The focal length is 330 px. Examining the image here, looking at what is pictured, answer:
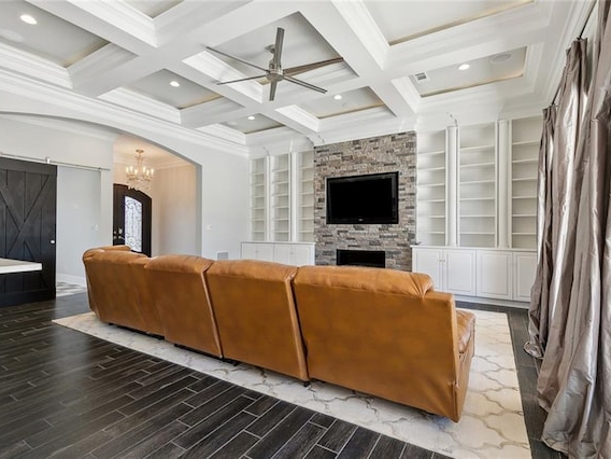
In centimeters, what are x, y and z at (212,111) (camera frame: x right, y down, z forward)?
(-153, -193, 540)

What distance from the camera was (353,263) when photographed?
621 centimetres

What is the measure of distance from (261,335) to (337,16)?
8.93ft

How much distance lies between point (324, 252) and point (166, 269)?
405 centimetres

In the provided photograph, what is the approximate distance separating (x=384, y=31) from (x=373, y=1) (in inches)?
19.7

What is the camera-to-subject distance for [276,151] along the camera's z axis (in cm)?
722

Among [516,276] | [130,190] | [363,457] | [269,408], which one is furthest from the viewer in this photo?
[130,190]

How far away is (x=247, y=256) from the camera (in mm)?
7465

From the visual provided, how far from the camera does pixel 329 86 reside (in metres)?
4.27

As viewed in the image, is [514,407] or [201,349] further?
[201,349]

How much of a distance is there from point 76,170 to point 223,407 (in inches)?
255

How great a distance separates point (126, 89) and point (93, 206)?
274cm

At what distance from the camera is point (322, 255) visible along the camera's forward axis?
21.4ft

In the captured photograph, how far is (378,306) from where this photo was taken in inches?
73.6

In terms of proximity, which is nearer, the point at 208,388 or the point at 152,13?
the point at 208,388

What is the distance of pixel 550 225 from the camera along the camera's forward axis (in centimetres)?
302

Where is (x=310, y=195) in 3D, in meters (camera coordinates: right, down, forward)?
(0.11, -0.74, 7.15)

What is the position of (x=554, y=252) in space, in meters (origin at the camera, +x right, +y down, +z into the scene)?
(2.05, 0.19, 2.70)

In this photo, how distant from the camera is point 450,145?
5332mm

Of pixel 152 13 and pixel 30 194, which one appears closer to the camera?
pixel 152 13

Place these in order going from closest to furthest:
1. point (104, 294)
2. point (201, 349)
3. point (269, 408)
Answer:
point (269, 408) → point (201, 349) → point (104, 294)

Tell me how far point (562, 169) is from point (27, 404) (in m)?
4.23

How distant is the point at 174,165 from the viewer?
8692mm
